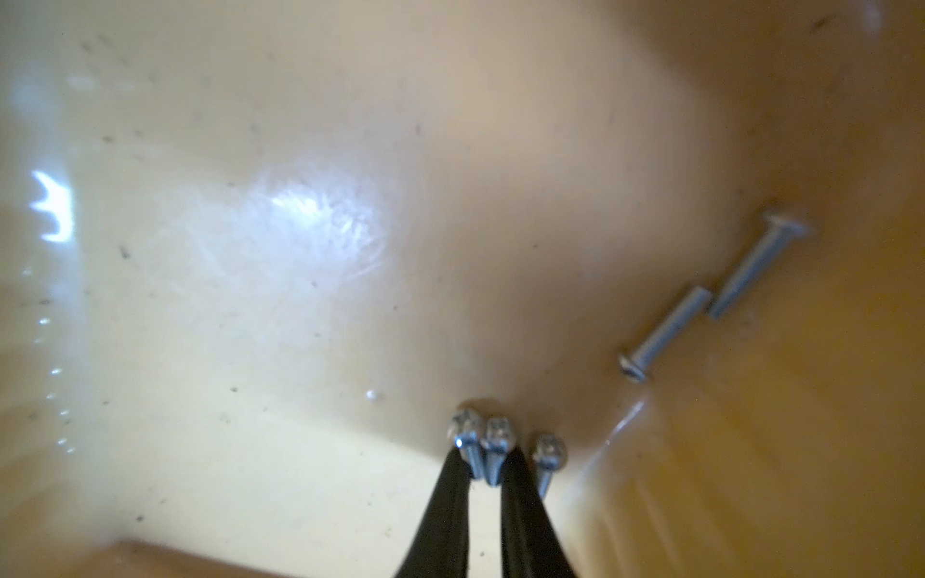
Is the screw at pixel <634, 364> right of the gripper or left of it? -> right
distance camera the screw at pixel <634, 364> -> approximately 7.3 cm
End effector frame, image vertical: up or down toward the screw at pixel <634, 364>? -> up
